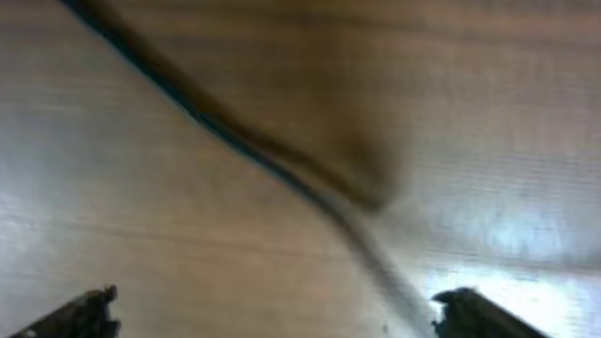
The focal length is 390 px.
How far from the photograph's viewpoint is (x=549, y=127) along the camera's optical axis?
11.7cm

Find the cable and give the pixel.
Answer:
(238, 139)

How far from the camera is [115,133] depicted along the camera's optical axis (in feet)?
0.419

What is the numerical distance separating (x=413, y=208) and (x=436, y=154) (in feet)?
0.061

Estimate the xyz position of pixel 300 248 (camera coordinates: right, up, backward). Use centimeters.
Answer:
(0.0, -2.8, -13.5)

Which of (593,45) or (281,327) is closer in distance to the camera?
(593,45)

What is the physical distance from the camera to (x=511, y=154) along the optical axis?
12.0cm

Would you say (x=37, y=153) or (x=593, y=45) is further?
(x=37, y=153)

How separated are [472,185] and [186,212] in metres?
0.095

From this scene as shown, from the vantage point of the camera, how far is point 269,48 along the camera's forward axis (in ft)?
0.381

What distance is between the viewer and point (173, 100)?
0.123 metres

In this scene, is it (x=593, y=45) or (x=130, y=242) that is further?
(x=130, y=242)

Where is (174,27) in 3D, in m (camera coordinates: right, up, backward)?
(-0.039, 0.044, -0.116)

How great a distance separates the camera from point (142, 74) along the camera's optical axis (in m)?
0.121

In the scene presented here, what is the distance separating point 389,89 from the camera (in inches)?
4.61

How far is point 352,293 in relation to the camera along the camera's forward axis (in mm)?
138

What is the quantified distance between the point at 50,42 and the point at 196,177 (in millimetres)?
65

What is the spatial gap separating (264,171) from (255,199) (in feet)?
0.035
